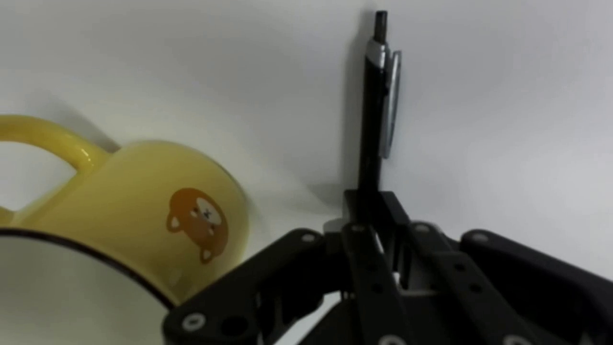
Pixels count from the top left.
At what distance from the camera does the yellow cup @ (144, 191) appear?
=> 13.1 centimeters.
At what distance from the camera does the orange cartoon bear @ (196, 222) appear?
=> 13.5 centimeters.
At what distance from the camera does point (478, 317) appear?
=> 7.6 centimeters.
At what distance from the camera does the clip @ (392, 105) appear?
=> 15.3 centimeters.
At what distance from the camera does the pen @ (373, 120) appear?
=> 15.4 centimeters.
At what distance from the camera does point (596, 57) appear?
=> 13.9 centimeters.
